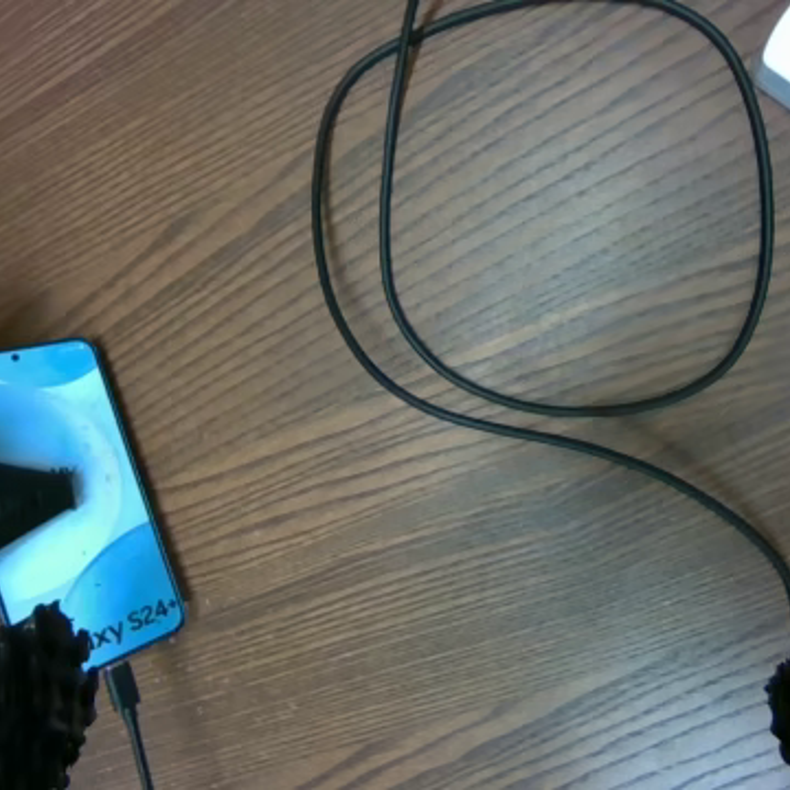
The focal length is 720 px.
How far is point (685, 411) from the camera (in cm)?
31.6
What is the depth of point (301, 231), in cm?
34.7
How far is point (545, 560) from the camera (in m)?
0.335
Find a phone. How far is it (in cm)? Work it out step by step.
Pixel: (25, 407)
Endpoints: (8, 352), (109, 660)
Span in the image = √((109 - 8)² + (660 - 352)²) = 324 px
Actual span ≈ 15.8 cm
Depth = focal length · actual span / span in the image = 720 · 15.8 / 324 = 35.1 cm
